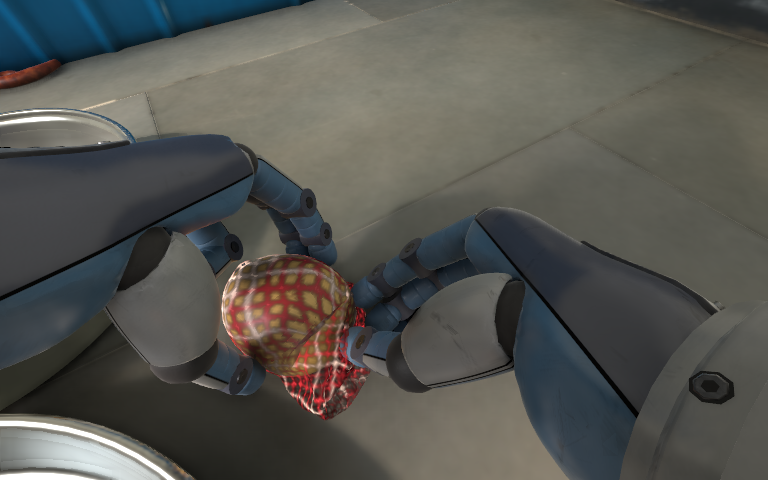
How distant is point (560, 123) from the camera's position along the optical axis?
0.29 m

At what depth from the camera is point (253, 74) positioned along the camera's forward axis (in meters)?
0.37

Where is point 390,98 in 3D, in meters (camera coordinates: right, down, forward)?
(0.006, -0.140, 0.326)

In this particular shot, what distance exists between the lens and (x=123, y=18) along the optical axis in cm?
42.2

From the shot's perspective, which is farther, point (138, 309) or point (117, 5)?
point (117, 5)

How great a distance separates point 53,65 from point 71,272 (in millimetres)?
526

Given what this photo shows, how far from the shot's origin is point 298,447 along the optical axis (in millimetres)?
147

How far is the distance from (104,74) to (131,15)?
96 mm

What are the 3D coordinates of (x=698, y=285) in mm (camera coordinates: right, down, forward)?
(176, 25, 185)

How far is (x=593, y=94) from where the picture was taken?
1.021 feet

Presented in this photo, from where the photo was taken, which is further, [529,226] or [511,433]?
[511,433]

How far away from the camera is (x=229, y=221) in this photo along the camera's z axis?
0.770 ft

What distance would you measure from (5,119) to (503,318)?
37.3 centimetres

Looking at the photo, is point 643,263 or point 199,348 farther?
point 643,263

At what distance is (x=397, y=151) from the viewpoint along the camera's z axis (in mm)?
274

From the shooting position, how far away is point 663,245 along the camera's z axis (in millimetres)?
203

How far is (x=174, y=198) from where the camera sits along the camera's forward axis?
0.278 ft

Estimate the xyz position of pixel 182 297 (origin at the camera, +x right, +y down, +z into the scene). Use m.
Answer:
(-0.051, 0.014, 0.083)

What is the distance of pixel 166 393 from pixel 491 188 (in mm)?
232

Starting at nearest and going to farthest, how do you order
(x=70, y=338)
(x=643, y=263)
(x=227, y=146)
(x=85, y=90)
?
(x=227, y=146), (x=70, y=338), (x=643, y=263), (x=85, y=90)

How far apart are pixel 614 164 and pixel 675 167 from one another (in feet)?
0.14

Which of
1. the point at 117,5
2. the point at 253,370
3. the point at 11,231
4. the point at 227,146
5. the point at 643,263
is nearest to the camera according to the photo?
the point at 11,231

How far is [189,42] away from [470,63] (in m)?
0.37
